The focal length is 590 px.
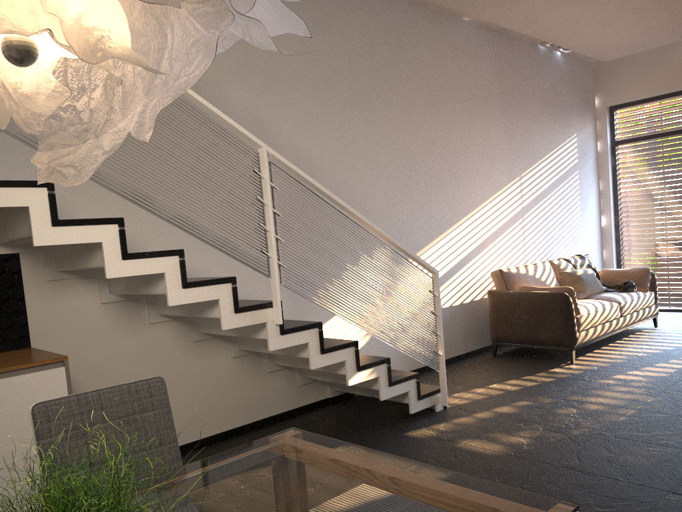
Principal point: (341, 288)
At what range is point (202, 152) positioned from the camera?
3.02 metres

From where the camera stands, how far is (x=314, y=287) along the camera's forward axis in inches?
139

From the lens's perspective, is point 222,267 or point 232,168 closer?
point 232,168

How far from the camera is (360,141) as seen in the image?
5.15 meters

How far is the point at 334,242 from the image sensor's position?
3.64 m

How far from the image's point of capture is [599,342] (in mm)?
6455

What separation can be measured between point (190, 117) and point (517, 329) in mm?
4059

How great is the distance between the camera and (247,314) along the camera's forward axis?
3.27m

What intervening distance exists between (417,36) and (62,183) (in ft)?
17.3

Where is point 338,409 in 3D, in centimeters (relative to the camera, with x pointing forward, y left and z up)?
(474, 2, -97)

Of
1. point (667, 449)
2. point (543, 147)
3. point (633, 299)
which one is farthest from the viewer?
point (543, 147)

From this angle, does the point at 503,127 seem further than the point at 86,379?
Yes

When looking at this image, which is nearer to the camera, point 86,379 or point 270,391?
point 86,379

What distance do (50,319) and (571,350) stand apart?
4425 mm

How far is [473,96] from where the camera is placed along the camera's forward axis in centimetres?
631

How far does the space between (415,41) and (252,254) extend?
11.4 ft

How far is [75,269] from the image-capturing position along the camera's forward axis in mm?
3171

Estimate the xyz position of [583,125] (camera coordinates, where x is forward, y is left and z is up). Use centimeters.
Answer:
(810, -333, 223)

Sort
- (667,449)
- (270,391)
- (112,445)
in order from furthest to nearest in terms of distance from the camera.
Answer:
(270,391) → (667,449) → (112,445)

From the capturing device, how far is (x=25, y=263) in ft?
10.9

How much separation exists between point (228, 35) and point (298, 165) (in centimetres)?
359

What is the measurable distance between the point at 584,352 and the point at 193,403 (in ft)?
13.2

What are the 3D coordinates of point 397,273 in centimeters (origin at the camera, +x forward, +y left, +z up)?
(405, -39, 10)
